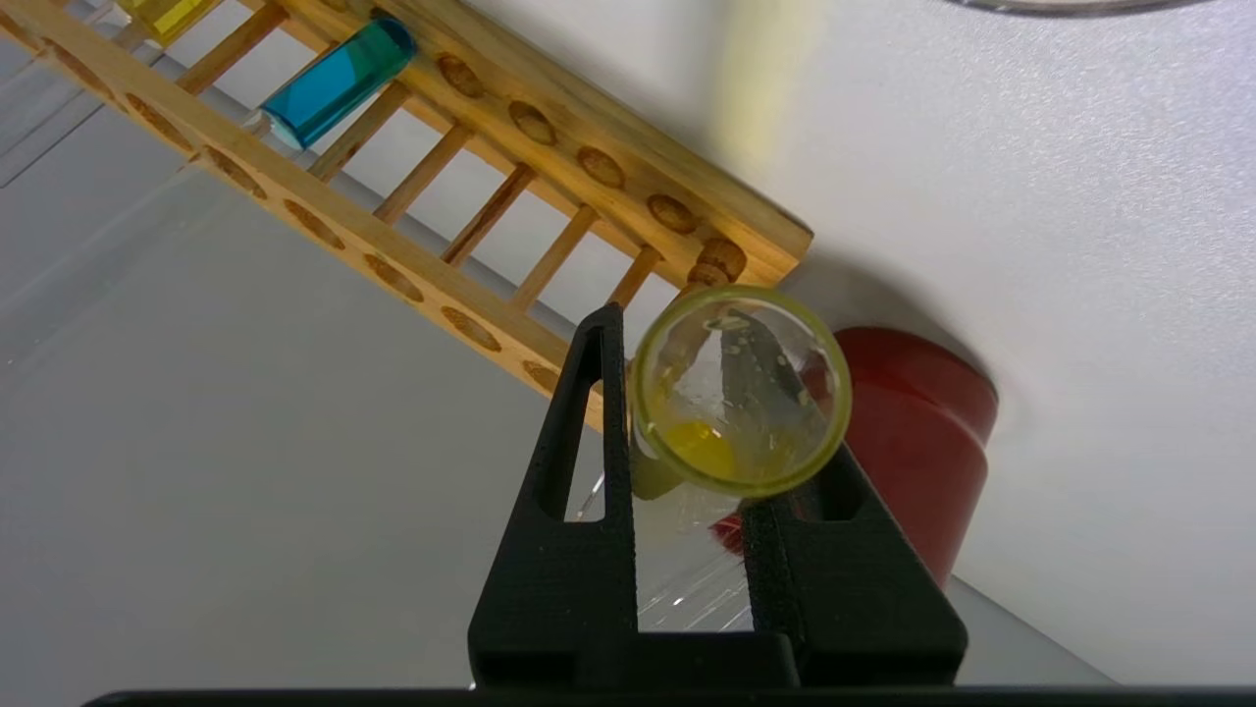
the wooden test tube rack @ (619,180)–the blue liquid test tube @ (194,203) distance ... 32.1 cm
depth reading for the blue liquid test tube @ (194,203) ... 39.8 cm
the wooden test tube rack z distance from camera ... 22.7 cm
